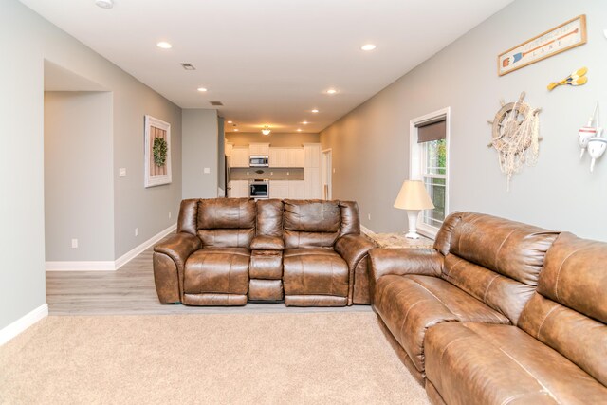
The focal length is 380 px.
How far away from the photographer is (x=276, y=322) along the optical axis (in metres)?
3.10

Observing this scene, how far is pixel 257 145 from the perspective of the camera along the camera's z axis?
12195mm

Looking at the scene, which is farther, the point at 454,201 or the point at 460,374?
the point at 454,201

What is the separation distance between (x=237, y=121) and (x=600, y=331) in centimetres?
939

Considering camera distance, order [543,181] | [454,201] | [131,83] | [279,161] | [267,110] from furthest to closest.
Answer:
[279,161], [267,110], [131,83], [454,201], [543,181]

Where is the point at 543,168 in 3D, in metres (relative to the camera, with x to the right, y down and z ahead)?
(1.63, -0.23, 2.56)

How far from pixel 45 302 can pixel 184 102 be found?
481cm

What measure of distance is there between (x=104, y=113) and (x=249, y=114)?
4.40 m

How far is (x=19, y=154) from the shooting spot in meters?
2.88

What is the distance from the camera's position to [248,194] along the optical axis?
40.5 ft

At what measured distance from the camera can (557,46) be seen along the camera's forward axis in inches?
95.3

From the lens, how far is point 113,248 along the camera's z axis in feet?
15.4

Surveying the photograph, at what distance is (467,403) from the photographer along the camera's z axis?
4.92 feet

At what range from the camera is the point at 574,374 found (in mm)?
1486

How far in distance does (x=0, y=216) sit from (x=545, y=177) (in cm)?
380

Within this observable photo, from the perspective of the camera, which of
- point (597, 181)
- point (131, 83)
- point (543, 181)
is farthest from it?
point (131, 83)

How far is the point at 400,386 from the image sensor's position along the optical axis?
2.15 m

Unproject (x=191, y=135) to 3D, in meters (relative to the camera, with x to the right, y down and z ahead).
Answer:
(-2.38, -1.42, 8.00)

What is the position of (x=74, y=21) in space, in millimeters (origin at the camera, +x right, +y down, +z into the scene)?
(-1995, -1578, 3293)

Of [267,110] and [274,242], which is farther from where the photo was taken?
[267,110]

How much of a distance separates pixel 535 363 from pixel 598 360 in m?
0.23

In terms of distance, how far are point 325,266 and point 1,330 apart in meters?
2.46
